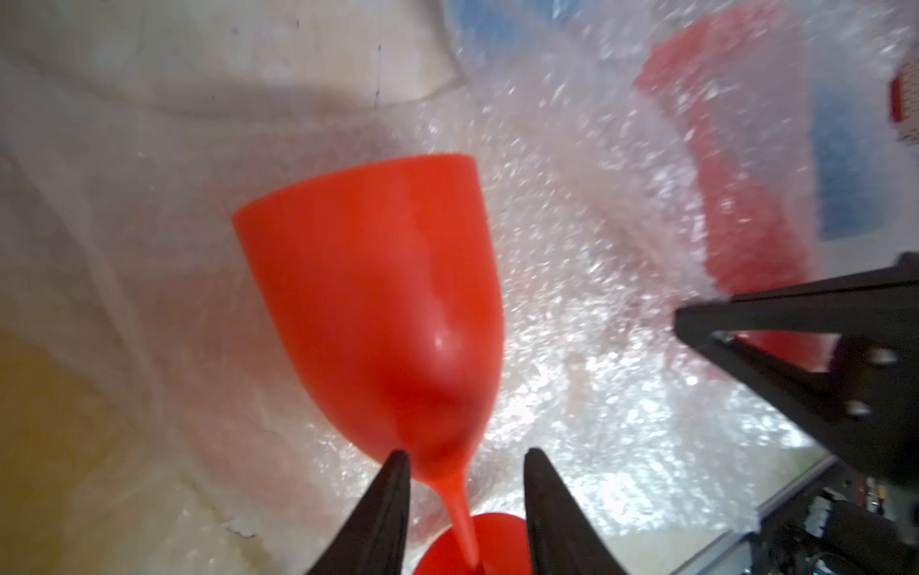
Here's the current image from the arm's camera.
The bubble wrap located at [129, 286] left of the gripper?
yes
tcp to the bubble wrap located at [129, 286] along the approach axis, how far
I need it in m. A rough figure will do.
Around 0.05 meters forward.
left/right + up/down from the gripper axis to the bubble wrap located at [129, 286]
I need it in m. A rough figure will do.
You'd move 0.13 meters left and 0.03 meters up.
